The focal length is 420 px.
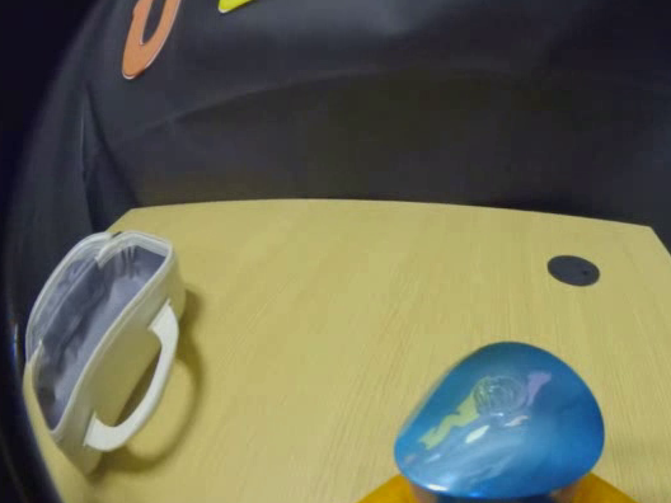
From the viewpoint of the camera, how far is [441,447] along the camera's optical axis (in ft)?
0.235

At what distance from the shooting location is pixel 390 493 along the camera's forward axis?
11.0cm

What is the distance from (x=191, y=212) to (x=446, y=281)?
0.438 meters

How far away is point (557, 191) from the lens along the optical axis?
1.699ft

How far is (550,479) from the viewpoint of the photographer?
59 mm

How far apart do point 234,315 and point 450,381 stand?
1.066 feet

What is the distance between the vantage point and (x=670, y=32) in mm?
341

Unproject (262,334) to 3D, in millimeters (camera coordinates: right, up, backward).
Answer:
(-66, -77, -355)

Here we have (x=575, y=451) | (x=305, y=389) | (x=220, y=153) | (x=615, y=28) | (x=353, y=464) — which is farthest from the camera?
(x=220, y=153)

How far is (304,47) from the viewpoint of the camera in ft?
1.765

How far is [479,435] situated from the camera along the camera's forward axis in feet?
0.226

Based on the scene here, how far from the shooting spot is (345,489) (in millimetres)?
211

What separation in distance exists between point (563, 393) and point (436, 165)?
1.733 feet

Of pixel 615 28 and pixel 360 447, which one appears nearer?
pixel 360 447

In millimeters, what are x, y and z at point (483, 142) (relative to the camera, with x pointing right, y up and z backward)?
(186, 172, -523)

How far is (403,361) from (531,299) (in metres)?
0.140

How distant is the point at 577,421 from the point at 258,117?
64.9 cm

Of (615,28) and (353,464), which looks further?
(615,28)

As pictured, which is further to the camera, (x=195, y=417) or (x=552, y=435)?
(x=195, y=417)

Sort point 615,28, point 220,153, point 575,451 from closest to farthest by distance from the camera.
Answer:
1. point 575,451
2. point 615,28
3. point 220,153

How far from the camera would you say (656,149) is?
16.91 inches

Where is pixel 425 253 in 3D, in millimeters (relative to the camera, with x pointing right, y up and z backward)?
(94, -1, -432)

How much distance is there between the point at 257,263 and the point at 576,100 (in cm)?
44.7
